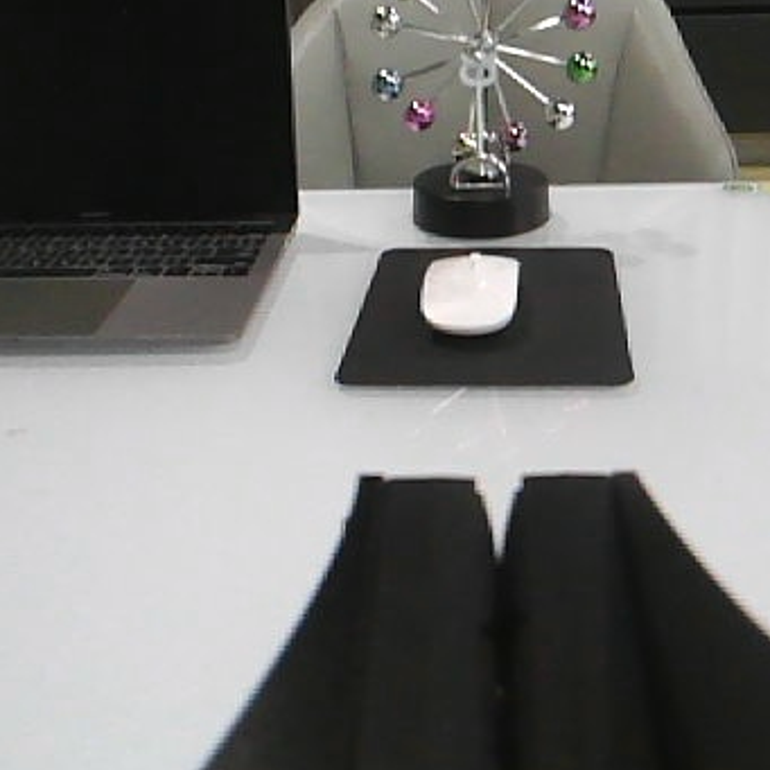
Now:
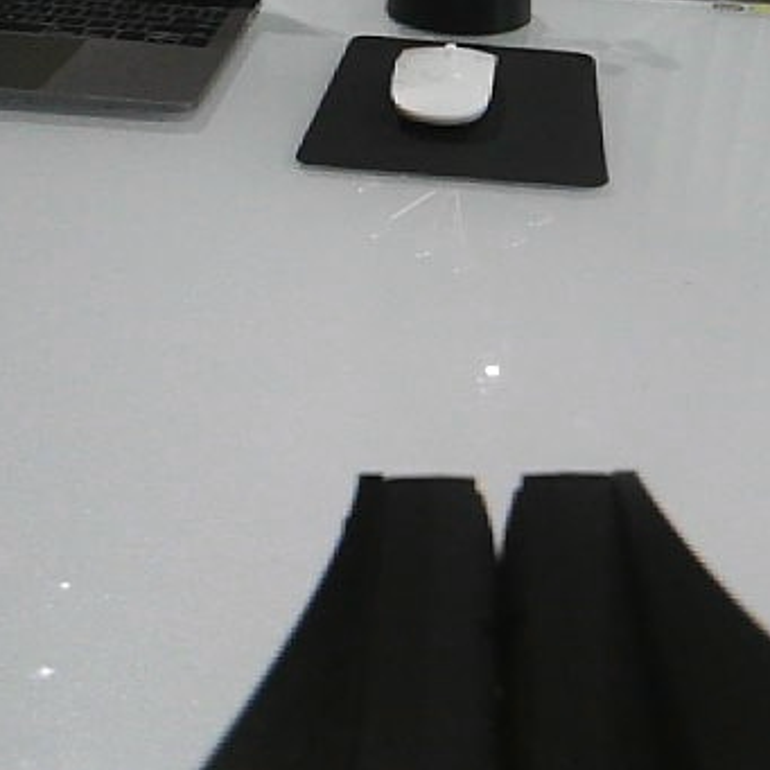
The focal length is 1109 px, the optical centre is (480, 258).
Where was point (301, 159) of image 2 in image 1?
[340, 380]
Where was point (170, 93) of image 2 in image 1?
[215, 326]
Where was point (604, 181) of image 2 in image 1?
[630, 378]
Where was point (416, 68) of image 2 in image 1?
[444, 281]
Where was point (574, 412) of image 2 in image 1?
hidden
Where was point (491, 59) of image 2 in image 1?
[513, 265]
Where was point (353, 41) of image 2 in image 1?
[383, 256]
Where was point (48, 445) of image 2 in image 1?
[115, 702]
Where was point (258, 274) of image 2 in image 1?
[305, 504]
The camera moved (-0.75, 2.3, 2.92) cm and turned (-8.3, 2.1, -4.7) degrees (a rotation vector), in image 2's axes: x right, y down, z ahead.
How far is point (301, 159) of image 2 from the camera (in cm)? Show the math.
Match in image 1: (340, 380)
Lens distortion: small
Without the rotation = (340, 380) rotated by (8.3, -2.1, 4.7) degrees = (296, 206)
Parallax in y = 206 - 159 = 47 px
Pixels from centre = 206 - 258 = -52 px
Depth = (focal length * move down - pixels from centre * move ahead) / parallax = (1109 * 2.3 - (-52) * 2.92) / 47 = (2550.7 - (-151.84)) / 47 = 2702.54 / 47 = 57.5 cm
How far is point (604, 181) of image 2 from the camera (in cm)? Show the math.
Match in image 1: (630, 378)
Lens distortion: small
Without the rotation = (630, 378) rotated by (8.3, -2.1, 4.7) degrees = (584, 227)
Parallax in y = 227 - 181 = 46 px
Pixels from centre = 227 - 258 = -31 px
Depth = (focal length * move down - pixels from centre * move ahead) / parallax = (1109 * 2.3 - (-31) * 2.92) / 46 = (2550.7 - (-90.52)) / 46 = 2641.22 / 46 = 57.4 cm
